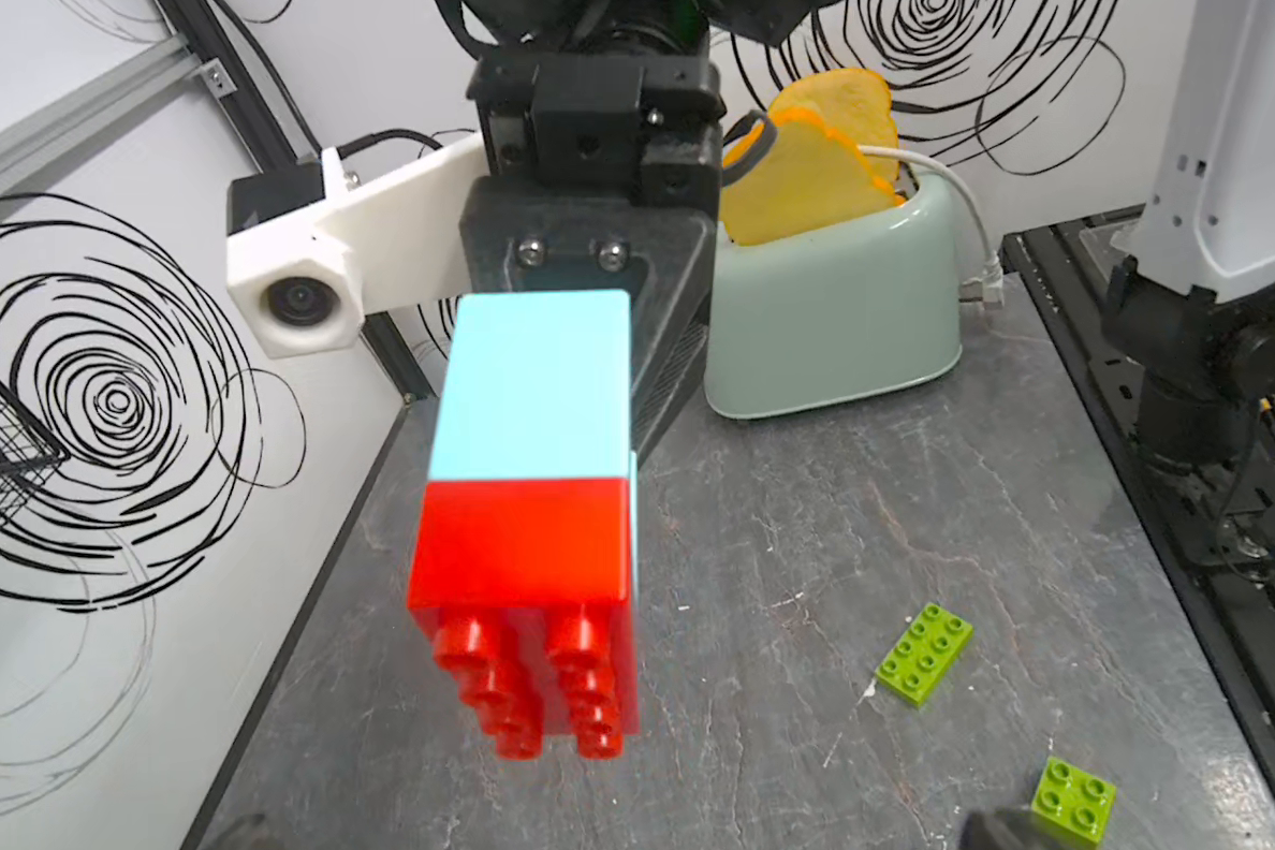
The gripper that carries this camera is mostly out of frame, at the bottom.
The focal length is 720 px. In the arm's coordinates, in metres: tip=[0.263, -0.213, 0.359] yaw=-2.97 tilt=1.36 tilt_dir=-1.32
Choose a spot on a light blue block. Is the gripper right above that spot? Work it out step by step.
Light blue block: pixel (532, 420)
Where the gripper would land: below the image
Error right in the image ~ -0.004 m
Error up in the image ~ 0.047 m
Image right, in the arm's axes = (cos(yaw), sin(yaw)) = (cos(-2.97), sin(-2.97)) = (-0.985, -0.171)
Image up, in the arm's axes = (-sin(yaw), cos(yaw)) = (0.171, -0.985)
Move = error right * image right + error up * image up = -0.004 * (-0.985, -0.171) + 0.047 * (0.171, -0.985) = (0.012, -0.046) m
New position = tip + move = (0.263, -0.213) + (0.012, -0.046) = (0.275, -0.259) m
Length of the move = sqrt(0.012**2 + (-0.046)**2) = 0.048 m
Lined up (within 0.02 m)? 0.048 >= 0.02, so no
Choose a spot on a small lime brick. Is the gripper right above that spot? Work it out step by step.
Small lime brick: pixel (919, 661)
Where the gripper would land: below the image
Error right in the image ~ 0.081 m
Error up in the image ~ 0.228 m
Image right, in the arm's axes = (cos(yaw), sin(yaw)) = (cos(-2.97), sin(-2.97)) = (-0.985, -0.171)
Image up, in the arm's axes = (-sin(yaw), cos(yaw)) = (0.171, -0.985)
Move = error right * image right + error up * image up = 0.081 * (-0.985, -0.171) + 0.228 * (0.171, -0.985) = (-0.041, -0.238) m
New position = tip + move = (0.263, -0.213) + (-0.041, -0.238) = (0.222, -0.451) m
Length of the move = sqrt((-0.041)**2 + (-0.238)**2) = 0.242 m
Lined up (within 0.02 m)? 0.242 >= 0.02, so no
